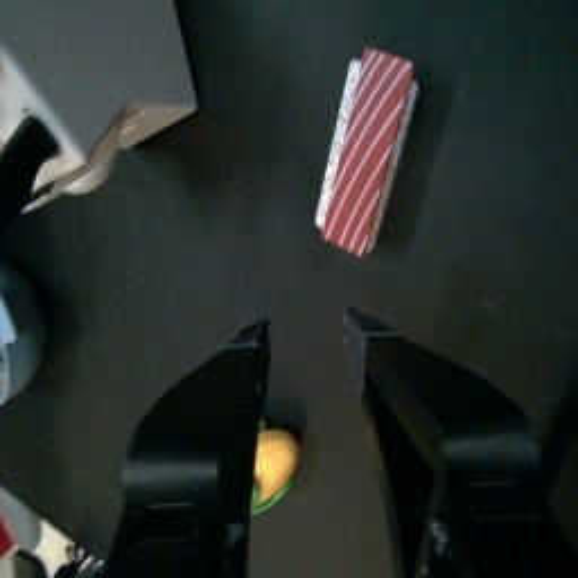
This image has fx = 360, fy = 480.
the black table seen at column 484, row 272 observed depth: 19.9 cm
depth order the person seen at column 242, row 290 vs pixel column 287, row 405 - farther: person not found
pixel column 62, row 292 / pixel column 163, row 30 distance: 24.3 cm
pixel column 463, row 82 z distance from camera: 18.2 cm
